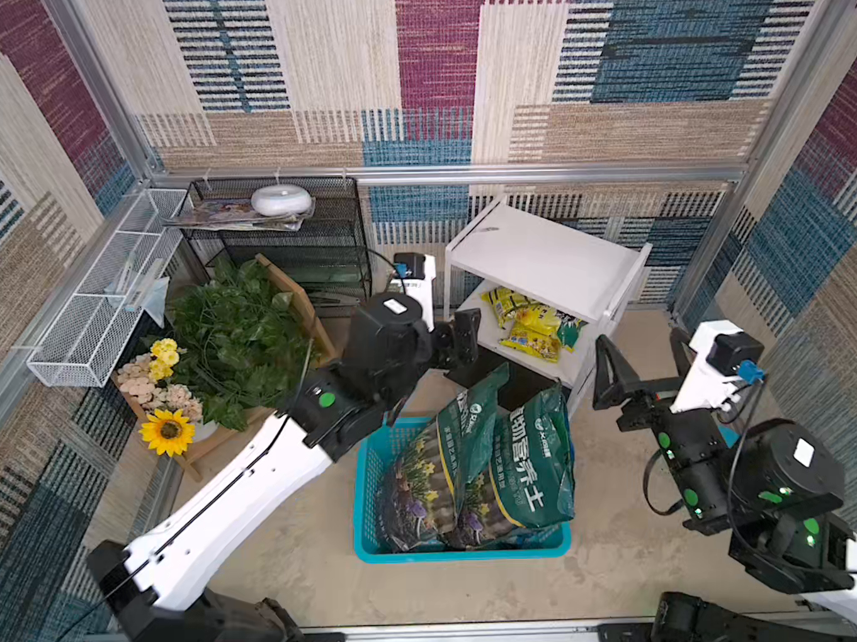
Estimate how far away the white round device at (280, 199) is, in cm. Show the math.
Physical size ~ 11.5 cm
Edges: (249, 199), (312, 199)
Size in pixels = 312 - 249 = 63 px
Focal length ~ 480 px
Depth = focal length * physical size / size in pixels = 480 * 11.5 / 63 = 87.6 cm
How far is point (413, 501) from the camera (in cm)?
78.1
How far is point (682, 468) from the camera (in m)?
0.46
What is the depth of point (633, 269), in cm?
77.7
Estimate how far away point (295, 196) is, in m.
0.90
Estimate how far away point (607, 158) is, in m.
0.96
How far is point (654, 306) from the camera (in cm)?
126.0
